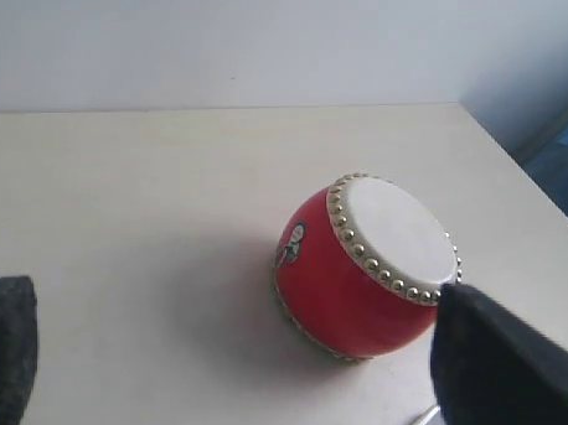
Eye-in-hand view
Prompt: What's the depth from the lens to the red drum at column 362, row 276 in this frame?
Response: 44.5 cm.

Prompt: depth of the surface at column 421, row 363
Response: 56.0 cm.

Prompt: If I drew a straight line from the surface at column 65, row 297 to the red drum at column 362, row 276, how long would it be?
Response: 20.6 cm.

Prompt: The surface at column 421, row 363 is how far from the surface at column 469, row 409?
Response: 46.8 cm.

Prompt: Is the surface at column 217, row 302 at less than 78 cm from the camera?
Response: Yep.

